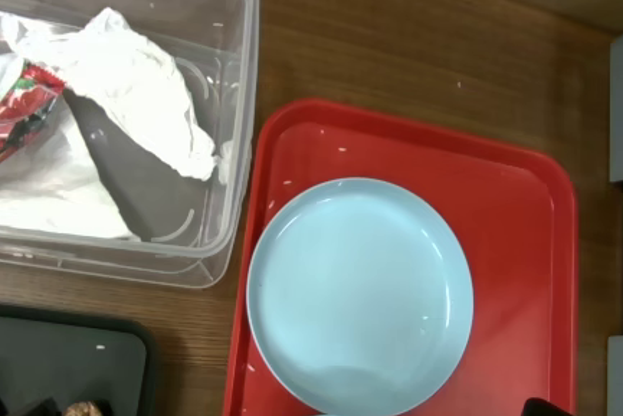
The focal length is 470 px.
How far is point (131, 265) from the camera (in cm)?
33.5
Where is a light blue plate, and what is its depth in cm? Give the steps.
Pixel: (358, 291)
Edges: (336, 413), (384, 184)
Span in pixels = √((384 − 336)² + (413 − 184)²) = 234 px
Physical span ≈ 18.2 cm
Depth = focal length × physical span ÷ span in pixels = 470 × 18.2 ÷ 234 = 36.6 cm
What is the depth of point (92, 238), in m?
0.280
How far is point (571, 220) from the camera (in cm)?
42.3
